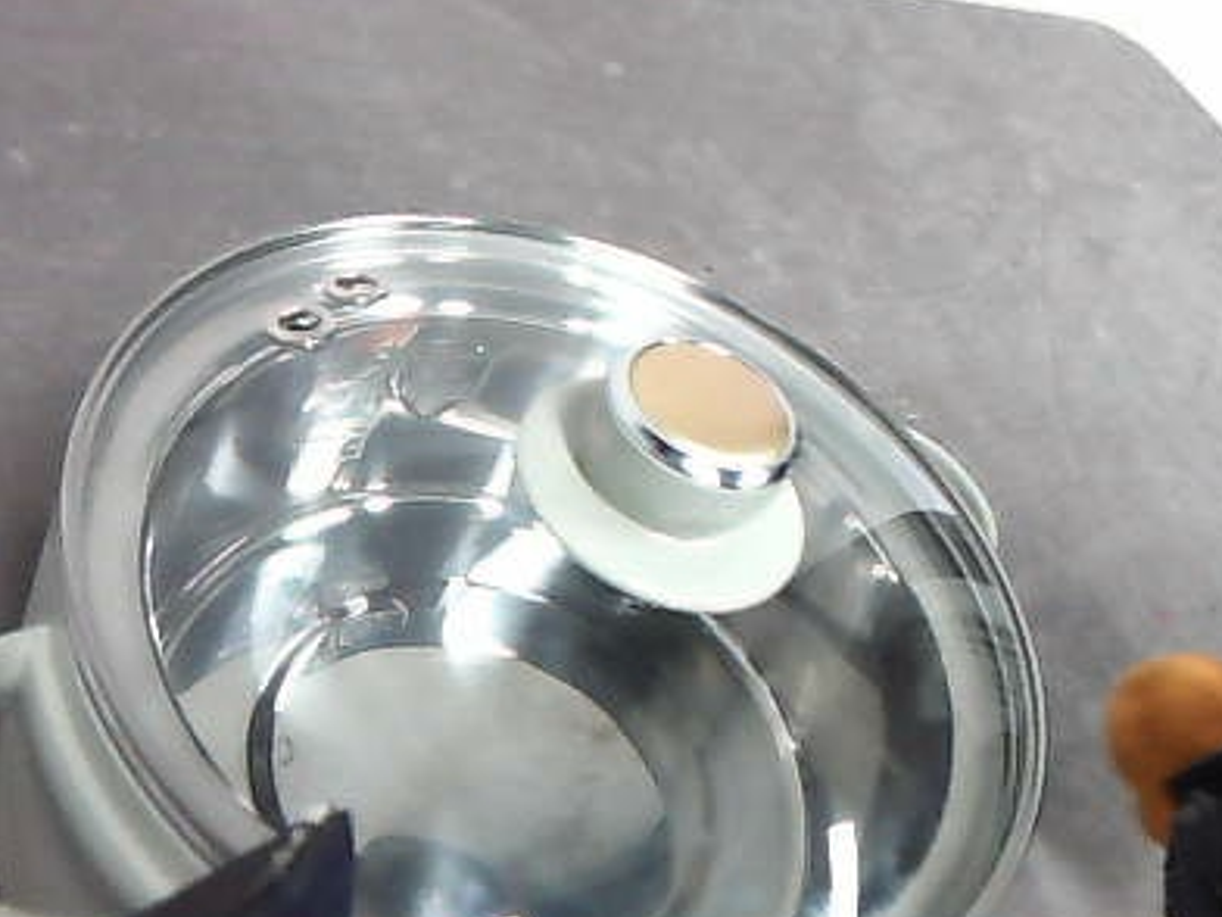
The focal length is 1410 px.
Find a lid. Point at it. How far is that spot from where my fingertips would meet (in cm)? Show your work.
Where the fingertips would meet: at (764, 849), depth ≈ 13.3 cm
Lid: at (559, 625), depth ≈ 44.0 cm
Ahead = object depth - fingertip depth = 44.0 - 13.3 = 30.7 cm
Right of the fingertips ≈ -6.4 cm
Down from the fingertips ≈ -0.8 cm
Straight-line distance = √(ahead² + right² + down²) = √(30.7² + (-6.4)² + (-0.8)²) = 31.4 cm
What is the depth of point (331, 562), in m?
0.406
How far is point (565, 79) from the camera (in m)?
0.731
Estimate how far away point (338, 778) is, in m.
0.396
